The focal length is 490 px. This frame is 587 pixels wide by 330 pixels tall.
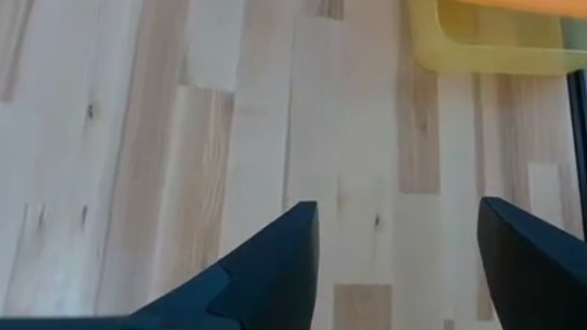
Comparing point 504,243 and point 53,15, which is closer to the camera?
point 504,243

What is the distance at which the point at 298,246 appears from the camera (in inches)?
3.26

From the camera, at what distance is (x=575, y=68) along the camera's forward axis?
42.5 cm

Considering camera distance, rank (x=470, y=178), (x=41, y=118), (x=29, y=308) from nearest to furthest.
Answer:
(x=29, y=308) → (x=41, y=118) → (x=470, y=178)

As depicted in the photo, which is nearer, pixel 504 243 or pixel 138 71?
pixel 504 243

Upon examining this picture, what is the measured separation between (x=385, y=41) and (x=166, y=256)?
0.254 meters

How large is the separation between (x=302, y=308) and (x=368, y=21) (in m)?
0.380

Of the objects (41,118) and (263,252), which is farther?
(41,118)

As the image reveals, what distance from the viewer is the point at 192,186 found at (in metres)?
0.376

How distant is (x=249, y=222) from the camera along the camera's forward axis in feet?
1.234

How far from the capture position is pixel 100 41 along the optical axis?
39.0 cm

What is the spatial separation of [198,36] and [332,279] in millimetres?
221

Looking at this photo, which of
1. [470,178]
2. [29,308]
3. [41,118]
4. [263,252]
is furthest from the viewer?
[470,178]

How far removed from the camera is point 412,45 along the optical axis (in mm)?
431

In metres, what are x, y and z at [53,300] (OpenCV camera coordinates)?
(-0.156, 0.089, 0.346)

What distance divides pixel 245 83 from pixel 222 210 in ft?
0.339

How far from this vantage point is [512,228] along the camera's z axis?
0.276 ft

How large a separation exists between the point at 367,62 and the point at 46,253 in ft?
0.927

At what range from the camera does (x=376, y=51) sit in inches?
16.73

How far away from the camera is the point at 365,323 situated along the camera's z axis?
37.2 cm

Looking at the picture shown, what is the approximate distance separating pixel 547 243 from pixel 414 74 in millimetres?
367

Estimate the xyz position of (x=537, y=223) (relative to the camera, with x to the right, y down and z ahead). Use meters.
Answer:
(0.045, 0.011, 0.086)

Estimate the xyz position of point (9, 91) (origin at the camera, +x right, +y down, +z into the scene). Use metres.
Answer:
(-0.202, -0.054, 0.372)
